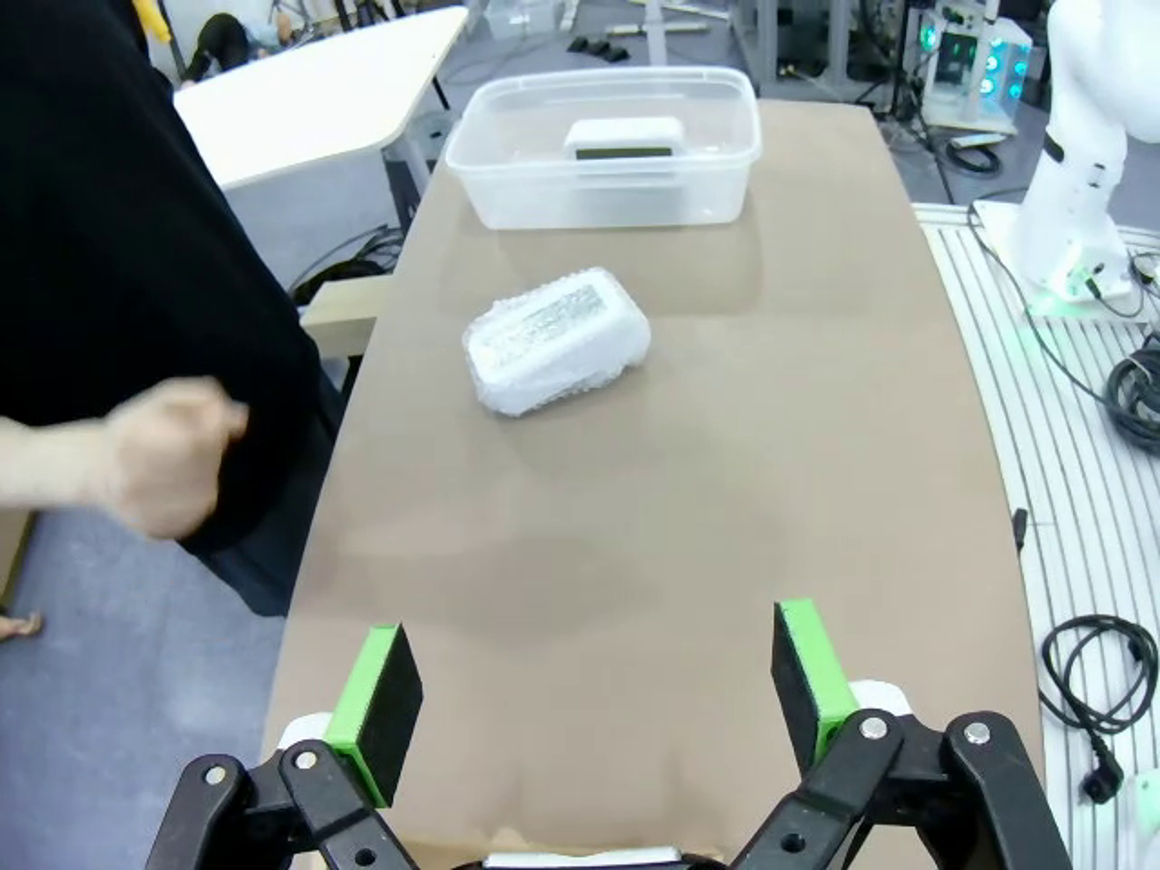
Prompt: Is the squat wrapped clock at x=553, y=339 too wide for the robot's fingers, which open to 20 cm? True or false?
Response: false

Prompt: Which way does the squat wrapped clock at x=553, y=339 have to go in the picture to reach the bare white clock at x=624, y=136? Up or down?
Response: up

